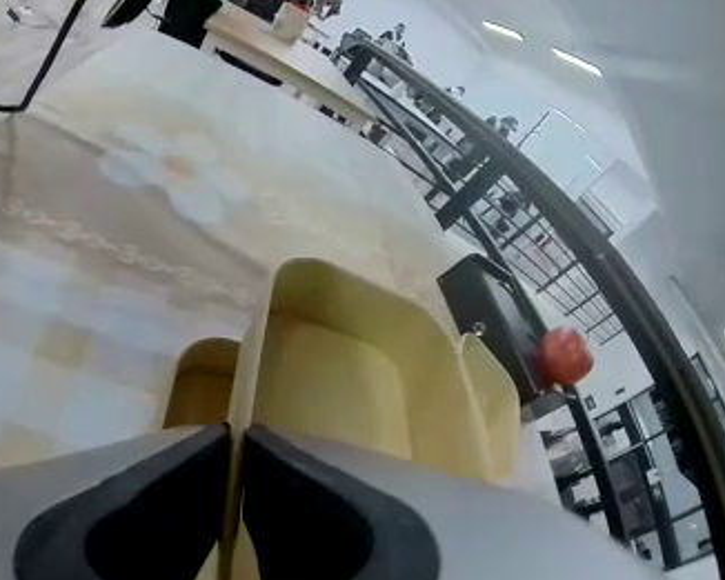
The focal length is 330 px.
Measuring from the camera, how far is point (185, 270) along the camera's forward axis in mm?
247

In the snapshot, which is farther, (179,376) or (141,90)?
(141,90)

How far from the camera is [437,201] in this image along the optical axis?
311.6 cm

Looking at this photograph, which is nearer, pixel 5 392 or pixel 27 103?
pixel 5 392

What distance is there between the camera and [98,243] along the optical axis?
0.198 metres

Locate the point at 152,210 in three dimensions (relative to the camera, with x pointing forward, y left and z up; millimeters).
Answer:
(254, 185, 72)

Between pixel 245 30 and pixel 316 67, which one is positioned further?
pixel 316 67

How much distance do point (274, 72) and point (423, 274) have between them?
42.43 inches

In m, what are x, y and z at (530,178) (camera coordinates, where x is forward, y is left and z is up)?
(0.900, -0.463, 0.283)

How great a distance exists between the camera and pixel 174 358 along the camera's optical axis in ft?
0.656

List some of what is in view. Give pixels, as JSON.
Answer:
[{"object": "yellow container", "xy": [379, 365]}]

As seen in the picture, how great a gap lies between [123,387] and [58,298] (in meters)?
0.075

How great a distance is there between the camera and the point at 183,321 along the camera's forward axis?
22.1 cm

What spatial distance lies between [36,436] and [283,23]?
6.793 ft

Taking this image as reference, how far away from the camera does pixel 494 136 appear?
3.363ft

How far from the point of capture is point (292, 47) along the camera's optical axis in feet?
4.850

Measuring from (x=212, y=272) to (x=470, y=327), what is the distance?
39.5cm

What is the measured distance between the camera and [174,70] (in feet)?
1.492
